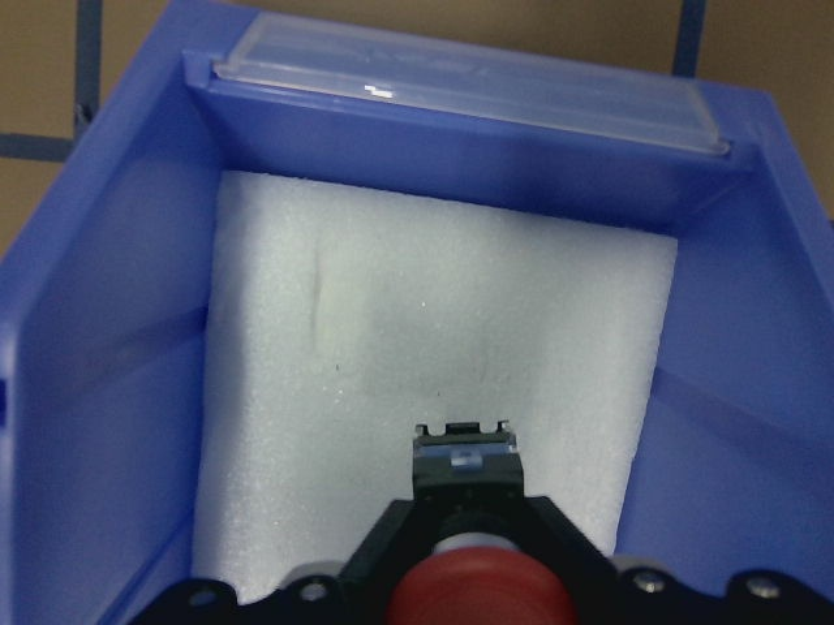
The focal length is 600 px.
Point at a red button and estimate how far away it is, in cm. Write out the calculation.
Location: (476, 585)
Opposite edges: (396, 585), (563, 585)
Apparent span = 563 - 396 = 167 px
Real span ≈ 3.1 cm
Distance = focal length × real span / apparent span = 600 × 3.1 / 167 = 11.1 cm
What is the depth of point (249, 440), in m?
0.230
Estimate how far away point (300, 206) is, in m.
0.221
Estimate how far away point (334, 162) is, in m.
0.212
